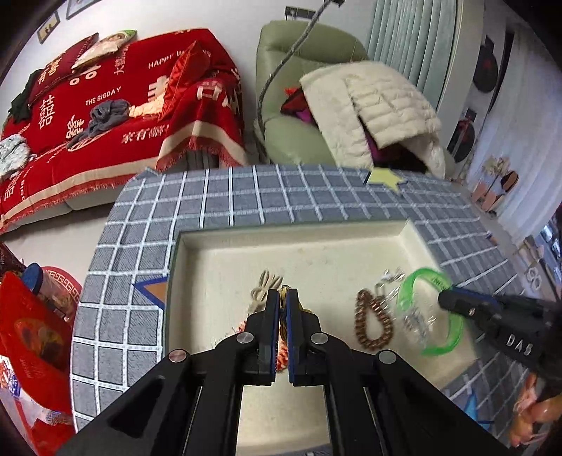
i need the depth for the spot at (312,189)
33.3 cm
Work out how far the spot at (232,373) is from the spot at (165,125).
95.3 cm
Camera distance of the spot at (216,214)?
27.8 cm
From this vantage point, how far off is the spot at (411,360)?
16.7 cm
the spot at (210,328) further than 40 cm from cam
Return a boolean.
False
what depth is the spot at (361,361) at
7.0 cm
